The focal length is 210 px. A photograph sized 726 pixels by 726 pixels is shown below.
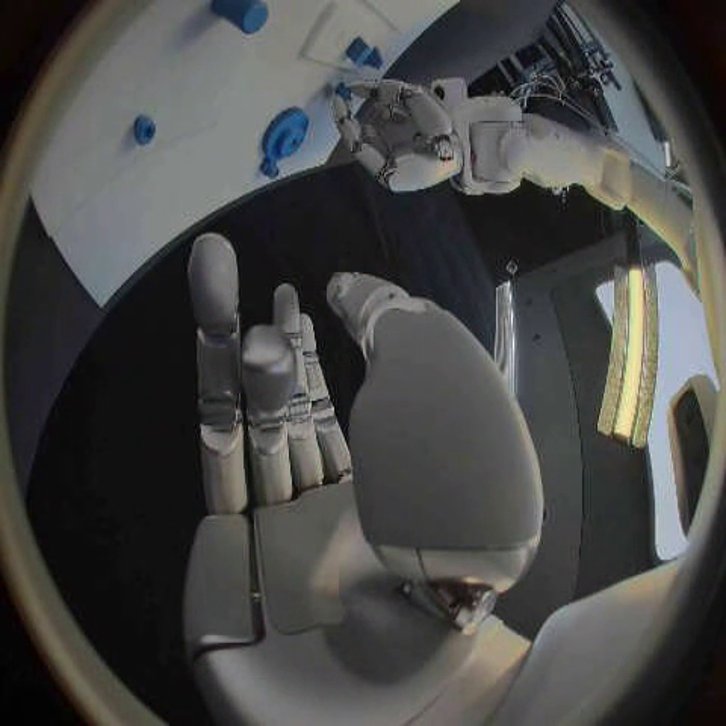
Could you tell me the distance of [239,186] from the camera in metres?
0.195

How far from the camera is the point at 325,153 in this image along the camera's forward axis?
0.956ft

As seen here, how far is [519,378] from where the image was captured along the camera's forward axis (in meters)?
1.961

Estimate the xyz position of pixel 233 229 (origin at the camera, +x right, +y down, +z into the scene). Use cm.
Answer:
(-16.0, -13.7, 21.4)

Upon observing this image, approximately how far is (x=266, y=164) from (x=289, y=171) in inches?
3.32

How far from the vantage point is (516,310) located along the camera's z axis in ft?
7.433

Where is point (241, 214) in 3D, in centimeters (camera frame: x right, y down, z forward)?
(-15.6, -15.8, 22.0)

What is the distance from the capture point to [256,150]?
0.545 feet

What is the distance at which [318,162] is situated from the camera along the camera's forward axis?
0.300 meters

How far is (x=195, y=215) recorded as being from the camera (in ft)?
0.541

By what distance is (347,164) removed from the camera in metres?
0.387

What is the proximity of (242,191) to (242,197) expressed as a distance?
0.011 metres

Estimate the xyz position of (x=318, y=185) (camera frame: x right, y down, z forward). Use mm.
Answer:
(-73, -261, 321)

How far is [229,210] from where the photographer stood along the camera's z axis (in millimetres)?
206
